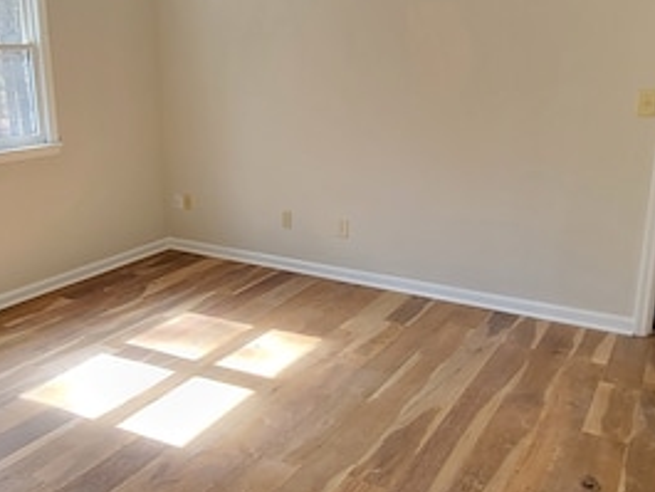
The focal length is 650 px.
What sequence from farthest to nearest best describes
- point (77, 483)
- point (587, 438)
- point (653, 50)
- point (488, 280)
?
point (488, 280), point (653, 50), point (587, 438), point (77, 483)

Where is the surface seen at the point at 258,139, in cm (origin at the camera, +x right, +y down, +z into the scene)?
(-51, -74, 446)

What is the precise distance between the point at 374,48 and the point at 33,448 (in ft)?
9.38

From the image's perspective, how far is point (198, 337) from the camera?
3.40 m

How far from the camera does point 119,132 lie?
4394mm

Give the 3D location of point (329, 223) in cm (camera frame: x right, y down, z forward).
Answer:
(-2, -15, 436)

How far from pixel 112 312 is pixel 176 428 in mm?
1352

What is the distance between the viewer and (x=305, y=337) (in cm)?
346

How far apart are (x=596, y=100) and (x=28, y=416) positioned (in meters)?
3.09

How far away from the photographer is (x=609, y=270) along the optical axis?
366 cm

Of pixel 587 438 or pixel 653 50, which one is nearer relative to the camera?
pixel 587 438

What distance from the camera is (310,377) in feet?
9.93

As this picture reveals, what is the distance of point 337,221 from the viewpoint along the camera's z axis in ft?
14.2

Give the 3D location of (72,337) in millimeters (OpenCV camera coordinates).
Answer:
(-1389, 495, 3329)

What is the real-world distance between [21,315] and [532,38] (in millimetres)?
3206

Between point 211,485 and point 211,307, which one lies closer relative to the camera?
point 211,485

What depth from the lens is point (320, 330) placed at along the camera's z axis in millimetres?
3569

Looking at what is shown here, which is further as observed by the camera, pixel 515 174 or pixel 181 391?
pixel 515 174

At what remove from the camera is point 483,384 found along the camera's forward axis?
10.0ft

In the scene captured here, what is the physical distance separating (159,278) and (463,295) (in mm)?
1966

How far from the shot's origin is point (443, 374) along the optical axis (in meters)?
3.12

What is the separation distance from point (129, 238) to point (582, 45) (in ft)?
10.3

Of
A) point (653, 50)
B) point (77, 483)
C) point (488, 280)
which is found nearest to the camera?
point (77, 483)
